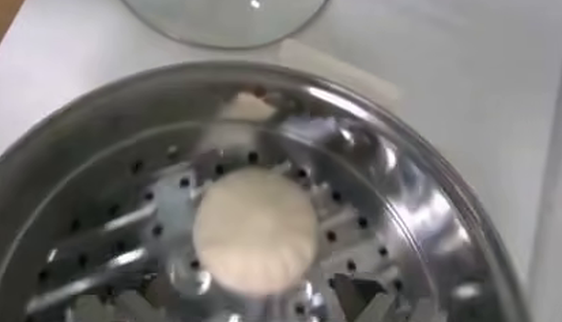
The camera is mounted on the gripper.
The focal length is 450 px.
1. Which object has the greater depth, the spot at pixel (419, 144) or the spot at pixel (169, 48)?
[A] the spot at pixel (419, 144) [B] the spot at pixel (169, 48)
B
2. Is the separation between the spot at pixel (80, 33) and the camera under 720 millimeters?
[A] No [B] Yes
B
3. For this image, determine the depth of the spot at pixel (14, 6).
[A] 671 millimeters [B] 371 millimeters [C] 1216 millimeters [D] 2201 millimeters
C
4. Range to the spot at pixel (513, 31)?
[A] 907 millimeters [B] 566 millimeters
B
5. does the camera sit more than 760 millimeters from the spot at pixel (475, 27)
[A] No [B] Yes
A
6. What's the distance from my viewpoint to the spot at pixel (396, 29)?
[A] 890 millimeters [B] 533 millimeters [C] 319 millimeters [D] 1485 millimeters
B
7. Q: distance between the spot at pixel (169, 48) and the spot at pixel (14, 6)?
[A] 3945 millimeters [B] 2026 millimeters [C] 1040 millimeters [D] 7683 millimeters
C
